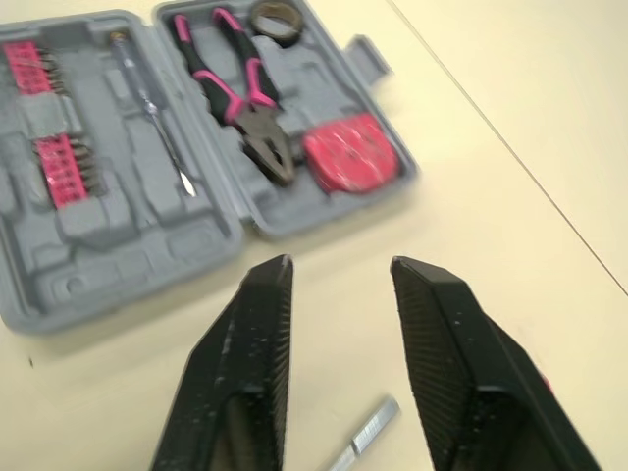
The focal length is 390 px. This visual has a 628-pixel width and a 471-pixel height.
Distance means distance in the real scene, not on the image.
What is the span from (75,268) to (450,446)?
20.8 cm

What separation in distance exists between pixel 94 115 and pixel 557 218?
349 mm

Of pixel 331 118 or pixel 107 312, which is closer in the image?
pixel 107 312

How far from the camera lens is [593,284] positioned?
0.287 metres

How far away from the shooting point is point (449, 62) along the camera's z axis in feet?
1.160

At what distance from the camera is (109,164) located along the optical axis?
23.3 cm

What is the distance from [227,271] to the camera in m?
0.229

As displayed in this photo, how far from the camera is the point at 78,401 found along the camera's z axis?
7.44 inches

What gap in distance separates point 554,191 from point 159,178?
306mm

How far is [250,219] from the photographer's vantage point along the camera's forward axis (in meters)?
0.233

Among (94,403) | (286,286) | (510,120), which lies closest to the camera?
(286,286)

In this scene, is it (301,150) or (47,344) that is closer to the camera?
(47,344)

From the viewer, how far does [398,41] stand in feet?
1.142

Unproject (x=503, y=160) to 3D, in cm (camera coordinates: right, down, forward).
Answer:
(15.7, -6.6, 31.8)

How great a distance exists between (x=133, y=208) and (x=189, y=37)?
14.3cm

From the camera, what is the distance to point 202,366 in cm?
6.3

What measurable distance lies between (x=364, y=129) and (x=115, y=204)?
0.555 feet

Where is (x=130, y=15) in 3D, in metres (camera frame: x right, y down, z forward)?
(-0.132, -0.160, 0.271)

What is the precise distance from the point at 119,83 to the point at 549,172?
1.125 ft

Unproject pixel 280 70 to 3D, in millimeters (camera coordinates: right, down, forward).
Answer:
(-27, -129, 293)

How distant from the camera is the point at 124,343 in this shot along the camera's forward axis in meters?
0.203

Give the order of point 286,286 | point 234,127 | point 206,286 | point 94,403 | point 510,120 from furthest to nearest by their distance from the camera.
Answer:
point 510,120 → point 234,127 → point 206,286 → point 94,403 → point 286,286
